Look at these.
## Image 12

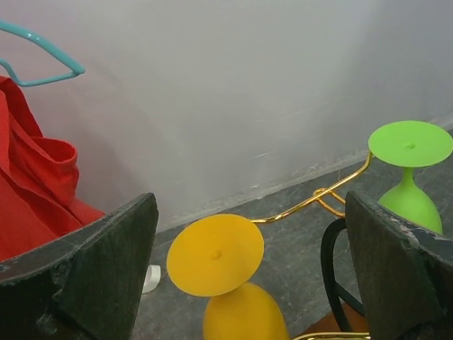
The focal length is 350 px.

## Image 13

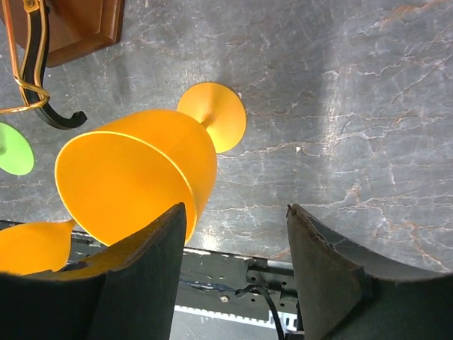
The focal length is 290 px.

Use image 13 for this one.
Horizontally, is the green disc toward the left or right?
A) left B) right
A
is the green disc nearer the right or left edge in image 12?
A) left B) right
B
